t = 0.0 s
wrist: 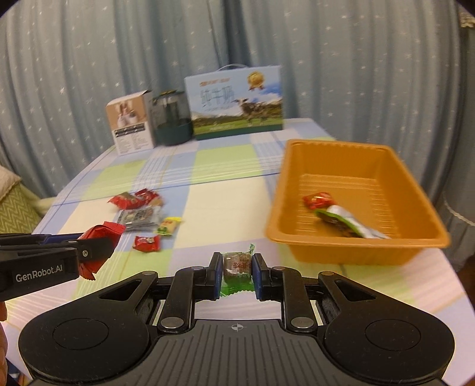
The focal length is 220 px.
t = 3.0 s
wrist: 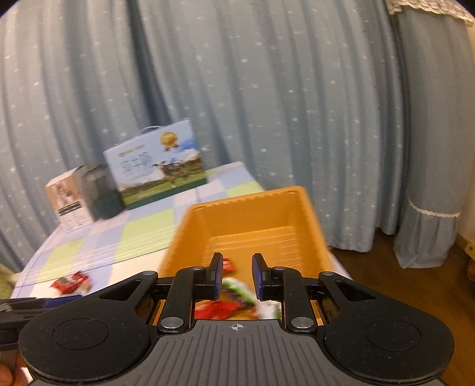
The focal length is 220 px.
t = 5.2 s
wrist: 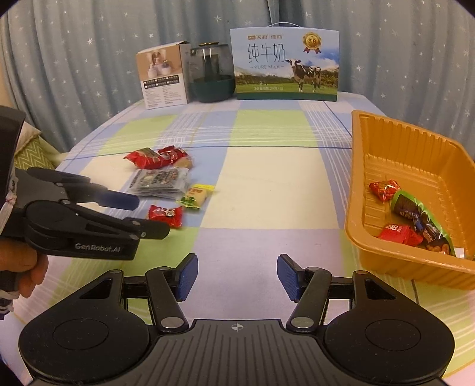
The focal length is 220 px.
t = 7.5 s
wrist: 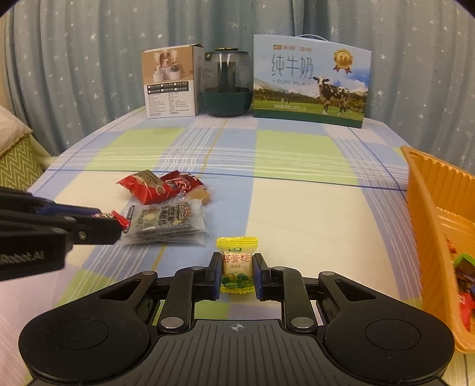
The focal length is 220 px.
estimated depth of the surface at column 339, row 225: 0.216 metres
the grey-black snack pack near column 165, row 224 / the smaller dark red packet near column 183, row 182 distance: 0.081 metres
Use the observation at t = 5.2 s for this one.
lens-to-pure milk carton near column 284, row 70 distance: 0.476 metres
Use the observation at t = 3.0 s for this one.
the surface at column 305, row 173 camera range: 1.023 metres
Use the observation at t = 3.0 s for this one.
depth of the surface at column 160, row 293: 0.085 metres
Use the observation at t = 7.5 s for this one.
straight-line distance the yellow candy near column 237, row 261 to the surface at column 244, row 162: 0.206 metres
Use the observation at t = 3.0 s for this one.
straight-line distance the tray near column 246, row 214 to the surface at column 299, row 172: 0.666 metres
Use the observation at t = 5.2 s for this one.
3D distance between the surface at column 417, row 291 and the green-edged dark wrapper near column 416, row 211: 0.082 metres
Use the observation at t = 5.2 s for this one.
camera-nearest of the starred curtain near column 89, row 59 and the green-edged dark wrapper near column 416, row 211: the green-edged dark wrapper
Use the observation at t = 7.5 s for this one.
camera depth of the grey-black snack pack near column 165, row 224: 0.190 metres
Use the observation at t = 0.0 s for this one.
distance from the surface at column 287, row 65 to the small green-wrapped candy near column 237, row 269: 0.823 metres
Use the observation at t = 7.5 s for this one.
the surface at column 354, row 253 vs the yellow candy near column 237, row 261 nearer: the yellow candy near column 237, row 261
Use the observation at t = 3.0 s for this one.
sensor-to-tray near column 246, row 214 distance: 0.400 metres
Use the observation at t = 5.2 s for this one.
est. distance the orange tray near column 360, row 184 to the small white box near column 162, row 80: 0.578 metres
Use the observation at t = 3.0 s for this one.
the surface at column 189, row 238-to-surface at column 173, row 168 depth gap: 0.270 metres
